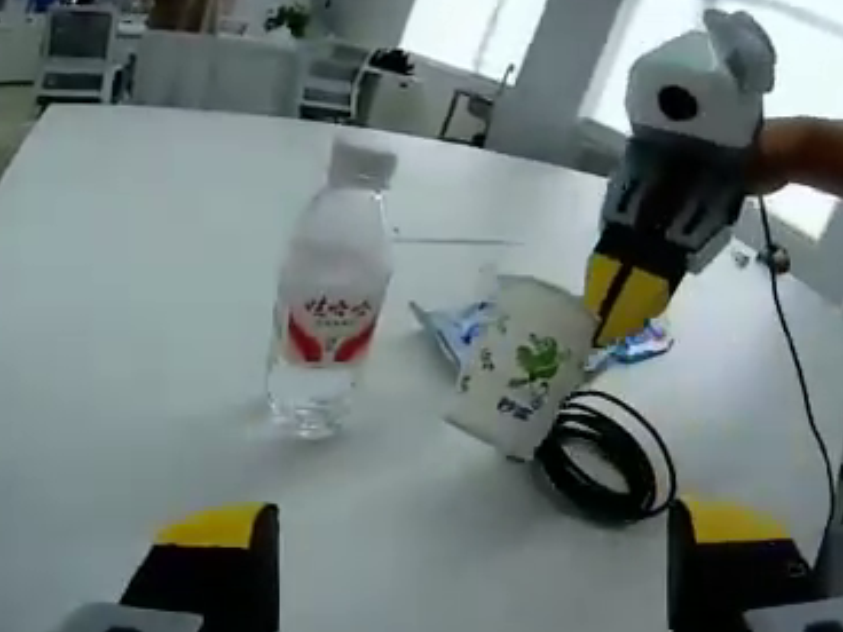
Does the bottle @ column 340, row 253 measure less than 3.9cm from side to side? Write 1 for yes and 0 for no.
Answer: 0
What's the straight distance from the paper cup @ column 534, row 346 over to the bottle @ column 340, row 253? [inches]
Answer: 4.1in.
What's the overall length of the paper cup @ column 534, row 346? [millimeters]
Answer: 88mm.
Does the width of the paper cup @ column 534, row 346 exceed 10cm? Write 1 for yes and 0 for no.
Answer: 0
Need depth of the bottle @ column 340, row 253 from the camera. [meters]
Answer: 0.220m.
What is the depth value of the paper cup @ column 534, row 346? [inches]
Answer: 9.3in.
